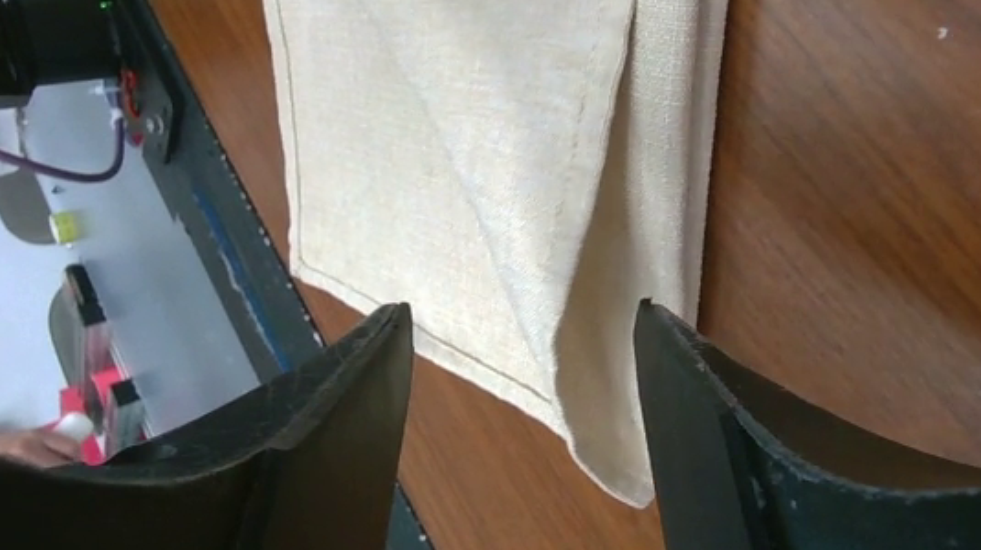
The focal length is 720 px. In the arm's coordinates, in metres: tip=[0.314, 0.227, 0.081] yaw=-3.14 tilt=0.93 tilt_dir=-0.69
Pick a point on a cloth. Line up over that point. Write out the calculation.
Cloth: pixel (496, 77)
Spot straight below the gripper: (696, 243)
Gap right in the image ~ -0.069 m
Gap up in the image ~ 0.037 m
Image right, in the arm's axes = (cos(yaw), sin(yaw)) = (cos(-3.14), sin(-3.14)) = (-1.000, -0.002)
Image up, in the arm's axes = (-sin(yaw), cos(yaw)) = (0.002, -1.000)
Move = gap right * image right + gap up * image up = -0.069 * (-1.000, -0.002) + 0.037 * (0.002, -1.000) = (0.069, -0.037) m
Goal = tip + move = (0.314, 0.227) + (0.069, -0.037) = (0.383, 0.190) m
Length of the move = sqrt(0.069**2 + (-0.037)**2) = 0.078 m
Lined up to begin with (within 0.02 m)? 0.078 >= 0.02, so no
